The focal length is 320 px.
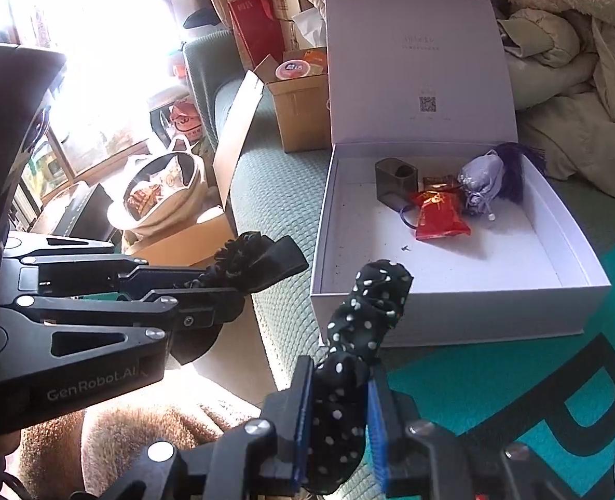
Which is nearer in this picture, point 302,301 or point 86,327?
point 86,327

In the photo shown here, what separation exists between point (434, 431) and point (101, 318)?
11.5cm

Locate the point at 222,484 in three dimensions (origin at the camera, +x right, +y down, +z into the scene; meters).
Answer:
(-0.019, 0.048, 0.052)

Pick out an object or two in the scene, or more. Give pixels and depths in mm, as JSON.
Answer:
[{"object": "open white box", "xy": [448, 322], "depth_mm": 195}, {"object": "dotted scrunchie", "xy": [365, 322], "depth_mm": 115}]

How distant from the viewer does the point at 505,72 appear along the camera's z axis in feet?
0.966

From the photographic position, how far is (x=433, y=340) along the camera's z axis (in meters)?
0.209

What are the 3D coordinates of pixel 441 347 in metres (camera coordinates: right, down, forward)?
(0.099, 0.071, 0.212)

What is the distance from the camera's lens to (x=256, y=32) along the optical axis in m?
0.779

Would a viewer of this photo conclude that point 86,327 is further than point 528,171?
No

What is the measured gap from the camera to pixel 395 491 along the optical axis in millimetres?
56

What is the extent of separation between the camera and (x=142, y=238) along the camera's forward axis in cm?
60.0

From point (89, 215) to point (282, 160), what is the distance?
63.1 cm

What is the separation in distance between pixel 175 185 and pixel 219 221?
15.7 centimetres

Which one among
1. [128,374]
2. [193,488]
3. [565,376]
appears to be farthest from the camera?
[565,376]

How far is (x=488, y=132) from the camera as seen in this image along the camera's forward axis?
12.33 inches

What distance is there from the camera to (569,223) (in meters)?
0.211

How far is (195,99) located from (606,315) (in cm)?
112.7

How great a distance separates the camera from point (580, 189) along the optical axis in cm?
32.5
